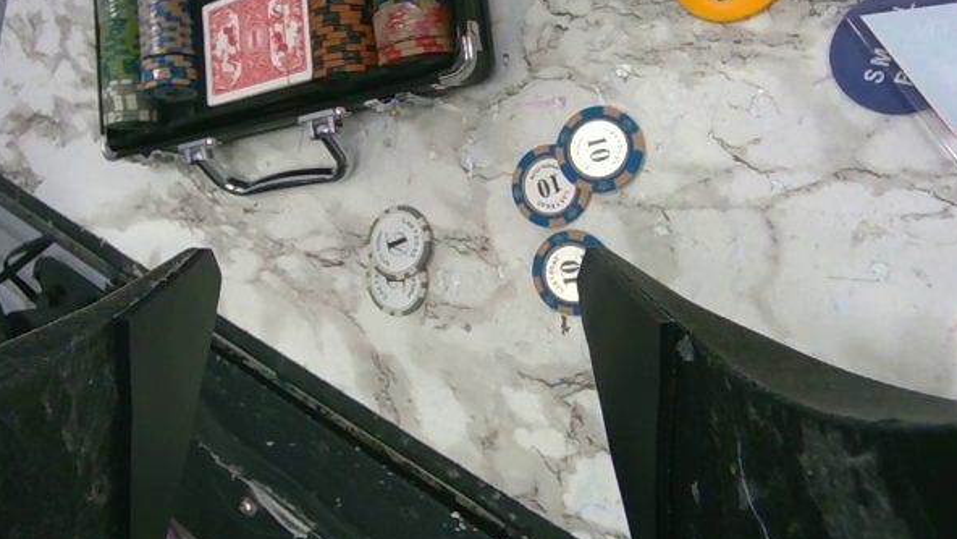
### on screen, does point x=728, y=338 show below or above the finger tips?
below

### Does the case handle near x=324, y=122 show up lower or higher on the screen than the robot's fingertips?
higher

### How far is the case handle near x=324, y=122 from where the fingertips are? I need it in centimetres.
24.0

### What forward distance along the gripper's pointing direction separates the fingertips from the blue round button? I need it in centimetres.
12.0

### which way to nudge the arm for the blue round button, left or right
right

